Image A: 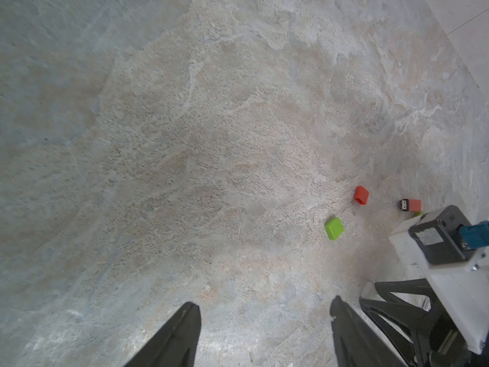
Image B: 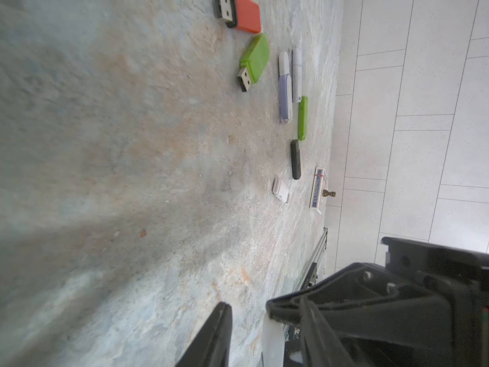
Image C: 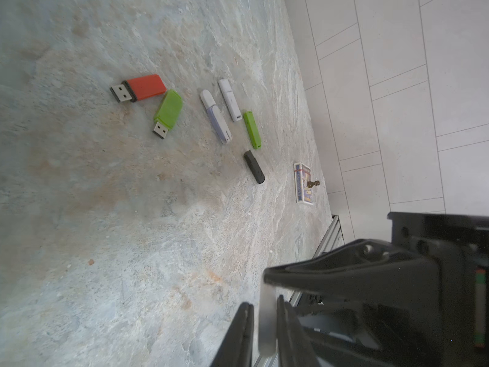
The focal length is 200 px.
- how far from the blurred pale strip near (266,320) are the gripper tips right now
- 1.4 cm
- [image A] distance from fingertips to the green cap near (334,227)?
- 14.0 cm
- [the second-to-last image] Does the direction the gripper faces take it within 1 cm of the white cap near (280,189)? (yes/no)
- no
